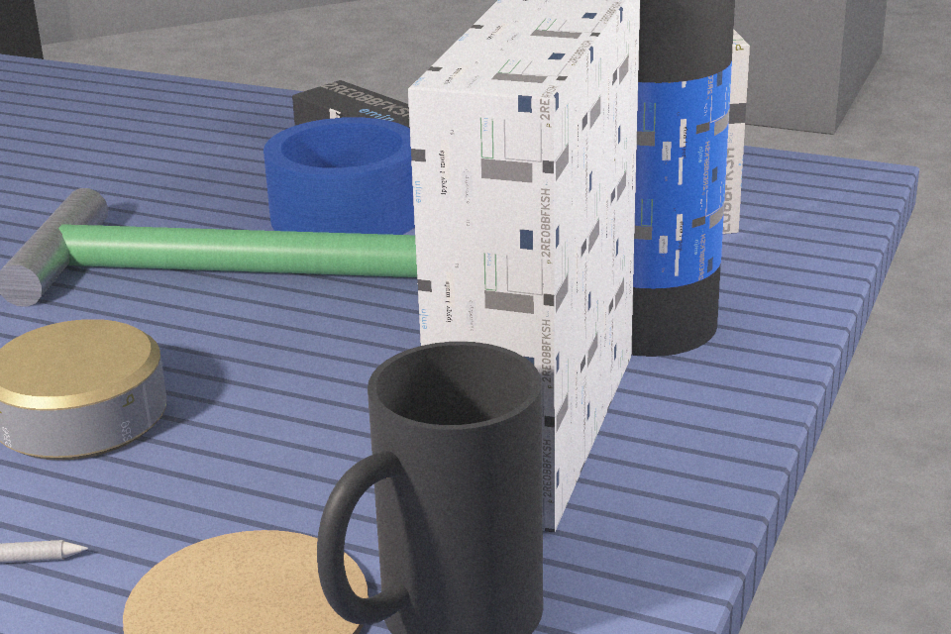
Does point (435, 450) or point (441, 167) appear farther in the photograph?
point (441, 167)

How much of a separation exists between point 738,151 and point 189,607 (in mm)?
450

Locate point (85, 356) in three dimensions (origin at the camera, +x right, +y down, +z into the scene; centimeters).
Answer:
(-19.0, 1.9, 73.6)

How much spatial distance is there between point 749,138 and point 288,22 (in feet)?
4.332

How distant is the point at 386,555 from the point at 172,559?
112mm

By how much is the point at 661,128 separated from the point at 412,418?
0.220 m

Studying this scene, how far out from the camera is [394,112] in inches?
40.21

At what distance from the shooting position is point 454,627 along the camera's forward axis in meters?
0.577

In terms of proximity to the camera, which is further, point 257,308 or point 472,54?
point 257,308

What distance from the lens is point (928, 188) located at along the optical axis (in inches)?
107.27

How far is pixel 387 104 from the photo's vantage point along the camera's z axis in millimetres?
1036

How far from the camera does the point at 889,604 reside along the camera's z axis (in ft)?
5.569

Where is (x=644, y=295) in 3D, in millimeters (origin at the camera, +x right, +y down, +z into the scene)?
(87, -11, 775)

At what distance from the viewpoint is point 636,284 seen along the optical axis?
773 millimetres

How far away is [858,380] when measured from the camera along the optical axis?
2.133 metres

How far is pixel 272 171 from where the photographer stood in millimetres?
920

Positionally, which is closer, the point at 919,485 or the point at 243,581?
the point at 243,581
